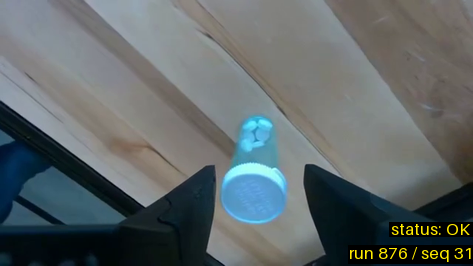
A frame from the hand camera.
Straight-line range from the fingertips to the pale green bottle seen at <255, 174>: 0.02 meters.
